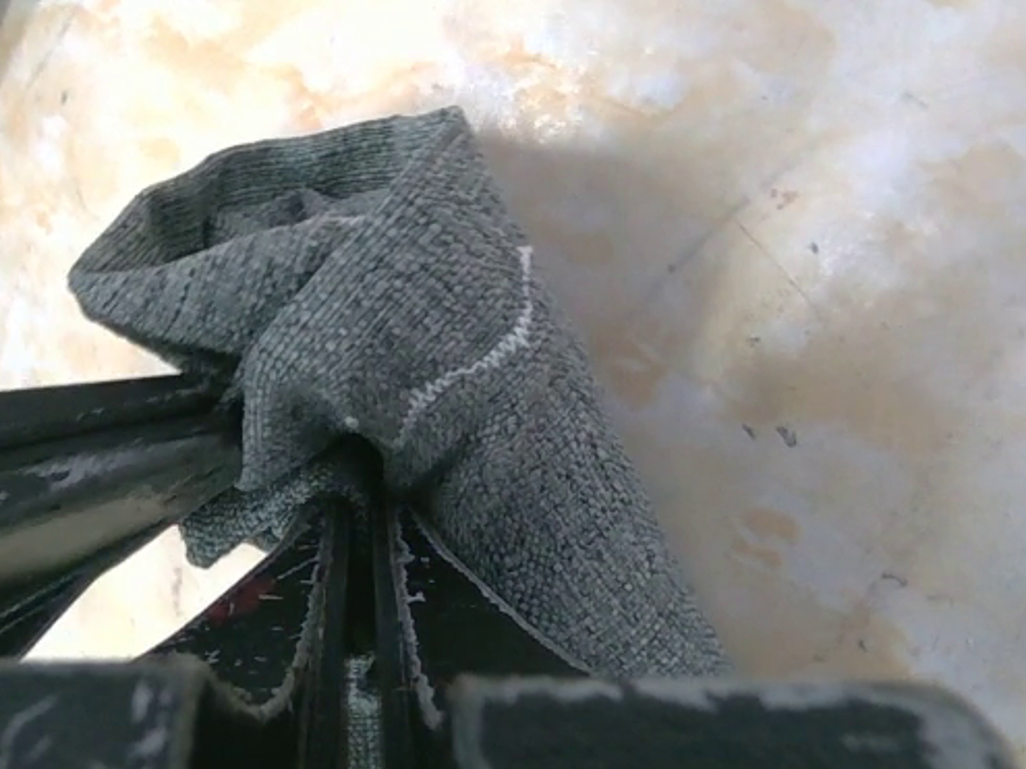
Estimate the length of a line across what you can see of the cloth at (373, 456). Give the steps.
Actual size ≈ 6.3 cm
Edges: (189, 542), (586, 358)
Size in the image = sqrt((586 - 189)^2 + (542 - 358)^2) = 438 px
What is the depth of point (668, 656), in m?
0.12
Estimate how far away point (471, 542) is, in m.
0.12
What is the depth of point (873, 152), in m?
0.11
